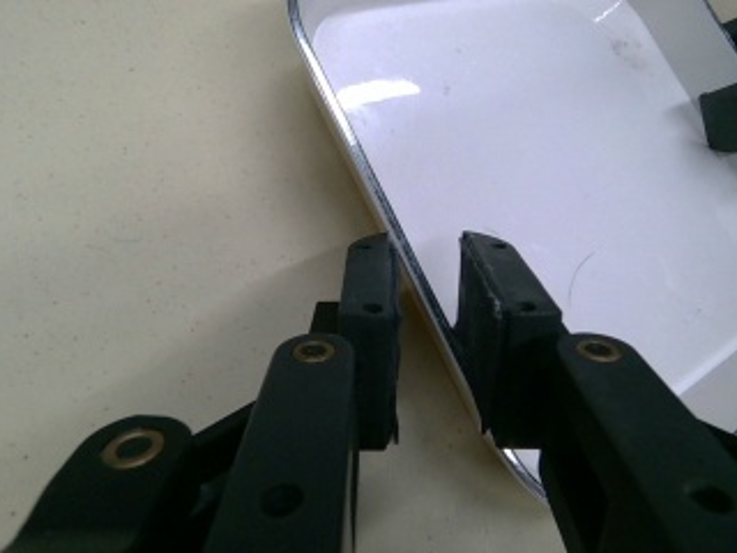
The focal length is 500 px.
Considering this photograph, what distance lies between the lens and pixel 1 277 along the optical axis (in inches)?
3.89

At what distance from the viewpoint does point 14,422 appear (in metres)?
0.09

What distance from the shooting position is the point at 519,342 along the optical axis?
75 mm

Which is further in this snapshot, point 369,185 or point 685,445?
point 369,185

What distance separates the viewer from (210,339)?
105 mm

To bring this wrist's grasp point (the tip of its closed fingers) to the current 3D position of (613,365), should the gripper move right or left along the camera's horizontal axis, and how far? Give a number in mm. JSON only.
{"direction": "right", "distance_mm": 17}

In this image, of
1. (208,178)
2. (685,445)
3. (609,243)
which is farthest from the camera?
(609,243)

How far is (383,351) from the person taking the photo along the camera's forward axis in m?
0.08

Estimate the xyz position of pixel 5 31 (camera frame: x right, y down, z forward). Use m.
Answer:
(-0.083, -0.056, 0.118)

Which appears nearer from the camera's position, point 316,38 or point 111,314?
point 111,314

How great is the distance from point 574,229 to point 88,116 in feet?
0.41

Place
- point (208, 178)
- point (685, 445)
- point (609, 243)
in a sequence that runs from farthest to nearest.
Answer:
point (609, 243) → point (208, 178) → point (685, 445)

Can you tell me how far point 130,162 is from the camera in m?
0.12

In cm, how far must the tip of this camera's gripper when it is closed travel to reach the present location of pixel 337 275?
2.4

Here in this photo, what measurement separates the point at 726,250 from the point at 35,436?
18.9cm

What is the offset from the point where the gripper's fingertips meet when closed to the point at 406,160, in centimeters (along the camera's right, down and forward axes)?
(-0.6, -3.1, 1.2)

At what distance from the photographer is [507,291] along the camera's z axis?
0.08 metres

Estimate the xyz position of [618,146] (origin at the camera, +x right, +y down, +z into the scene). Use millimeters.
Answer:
(80, -42, 156)

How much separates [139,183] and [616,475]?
10.7cm

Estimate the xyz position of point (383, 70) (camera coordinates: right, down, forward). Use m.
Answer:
(0.004, -0.054, 0.130)

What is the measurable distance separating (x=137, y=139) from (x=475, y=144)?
0.08 metres

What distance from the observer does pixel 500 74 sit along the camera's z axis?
147mm

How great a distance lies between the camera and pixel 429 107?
132mm

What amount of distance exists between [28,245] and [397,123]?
85mm

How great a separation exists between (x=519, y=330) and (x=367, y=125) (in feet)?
0.23

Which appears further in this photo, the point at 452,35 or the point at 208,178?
the point at 452,35

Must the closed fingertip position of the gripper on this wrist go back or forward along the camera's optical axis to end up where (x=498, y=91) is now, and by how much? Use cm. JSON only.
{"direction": "forward", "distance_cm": 3.3}
